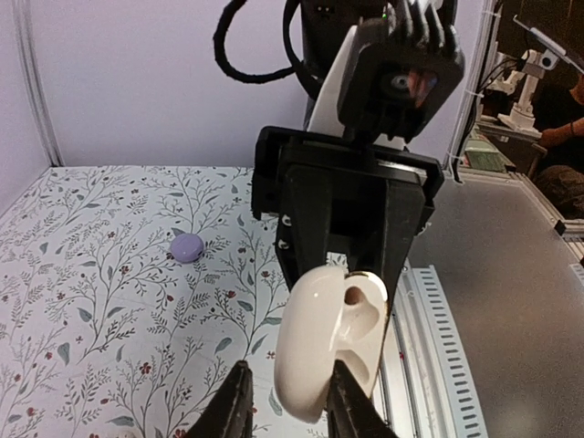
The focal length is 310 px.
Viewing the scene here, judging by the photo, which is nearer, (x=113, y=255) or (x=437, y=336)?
(x=437, y=336)

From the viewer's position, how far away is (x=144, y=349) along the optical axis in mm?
309

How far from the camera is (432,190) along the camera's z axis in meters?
0.156

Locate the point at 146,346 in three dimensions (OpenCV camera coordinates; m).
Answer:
(-0.165, 0.152, 0.313)

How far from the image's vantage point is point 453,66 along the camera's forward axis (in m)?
0.077

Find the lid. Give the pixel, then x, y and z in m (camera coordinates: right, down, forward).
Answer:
(315, 338), at (0.008, 0.036, 0.086)

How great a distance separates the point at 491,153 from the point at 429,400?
731mm

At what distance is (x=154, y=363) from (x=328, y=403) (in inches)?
11.30

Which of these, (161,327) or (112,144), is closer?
(161,327)

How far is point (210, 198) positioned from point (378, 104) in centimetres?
47.9

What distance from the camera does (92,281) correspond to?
378 mm

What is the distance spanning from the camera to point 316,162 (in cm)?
14.0

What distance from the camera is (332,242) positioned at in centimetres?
17.8

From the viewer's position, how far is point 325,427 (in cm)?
25.6

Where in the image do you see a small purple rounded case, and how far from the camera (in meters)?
(186, 246), 0.424 meters

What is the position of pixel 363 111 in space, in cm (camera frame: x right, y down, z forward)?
(2.7, -3.7, 10.7)

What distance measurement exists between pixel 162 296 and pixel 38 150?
60.1cm

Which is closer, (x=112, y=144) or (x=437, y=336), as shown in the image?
(x=437, y=336)

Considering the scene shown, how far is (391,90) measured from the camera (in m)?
0.094
